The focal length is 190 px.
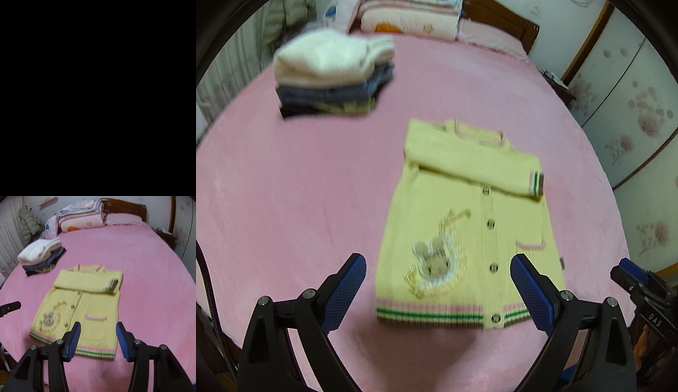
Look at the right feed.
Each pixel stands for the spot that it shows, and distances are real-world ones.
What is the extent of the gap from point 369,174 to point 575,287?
1.433 ft

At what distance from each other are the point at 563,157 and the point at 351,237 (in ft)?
1.941

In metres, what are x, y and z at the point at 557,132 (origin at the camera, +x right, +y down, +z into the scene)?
(0.447, -0.264, 0.538)

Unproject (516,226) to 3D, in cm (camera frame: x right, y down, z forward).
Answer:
(13.7, 3.6, 29.5)

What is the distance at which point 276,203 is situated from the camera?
0.727 ft

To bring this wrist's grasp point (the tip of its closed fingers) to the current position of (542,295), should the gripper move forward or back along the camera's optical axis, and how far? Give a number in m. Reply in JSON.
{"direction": "back", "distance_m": 0.064}

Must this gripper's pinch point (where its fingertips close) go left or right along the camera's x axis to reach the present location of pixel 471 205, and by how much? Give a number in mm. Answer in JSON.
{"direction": "right", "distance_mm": 56}

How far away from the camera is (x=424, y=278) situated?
0.221 meters

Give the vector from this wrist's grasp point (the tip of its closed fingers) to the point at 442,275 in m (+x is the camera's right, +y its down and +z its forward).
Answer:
(0.008, 0.055, 0.097)

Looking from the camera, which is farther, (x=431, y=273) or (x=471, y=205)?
(x=471, y=205)

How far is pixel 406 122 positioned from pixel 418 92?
0.482 feet

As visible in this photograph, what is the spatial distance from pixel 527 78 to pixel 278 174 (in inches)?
47.08

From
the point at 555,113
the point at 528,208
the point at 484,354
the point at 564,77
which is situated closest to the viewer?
the point at 484,354

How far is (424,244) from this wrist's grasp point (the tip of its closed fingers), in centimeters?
11.6

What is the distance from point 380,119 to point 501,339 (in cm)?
45.6

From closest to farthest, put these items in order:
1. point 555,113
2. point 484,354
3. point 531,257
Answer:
point 484,354, point 531,257, point 555,113

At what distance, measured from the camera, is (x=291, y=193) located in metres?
0.237

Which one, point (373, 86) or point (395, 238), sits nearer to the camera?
point (395, 238)

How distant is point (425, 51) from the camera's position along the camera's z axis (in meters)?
0.641

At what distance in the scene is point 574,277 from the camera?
0.274 meters

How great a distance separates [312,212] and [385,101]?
31.4 cm

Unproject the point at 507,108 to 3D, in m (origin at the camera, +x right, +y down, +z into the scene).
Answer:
(0.230, -0.309, 0.510)

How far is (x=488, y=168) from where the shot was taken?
0.347 metres

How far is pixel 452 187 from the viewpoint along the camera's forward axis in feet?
0.987

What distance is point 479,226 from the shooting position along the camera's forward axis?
27.6 cm

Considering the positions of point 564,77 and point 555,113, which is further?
point 564,77

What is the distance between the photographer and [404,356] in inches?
6.62
